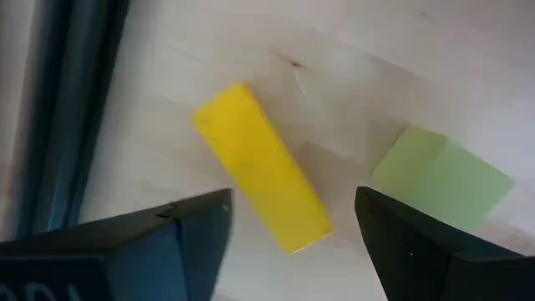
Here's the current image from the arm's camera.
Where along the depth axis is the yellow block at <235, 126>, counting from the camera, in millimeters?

Depth: 111 millimeters.

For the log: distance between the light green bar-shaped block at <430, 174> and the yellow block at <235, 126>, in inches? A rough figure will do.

Best guess: 3 inches.

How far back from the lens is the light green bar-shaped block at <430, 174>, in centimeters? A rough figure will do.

The light green bar-shaped block at <430, 174> sits about 9 centimeters away.

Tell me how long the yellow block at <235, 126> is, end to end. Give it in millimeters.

It's about 77 millimeters long.

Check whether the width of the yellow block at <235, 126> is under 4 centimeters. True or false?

true

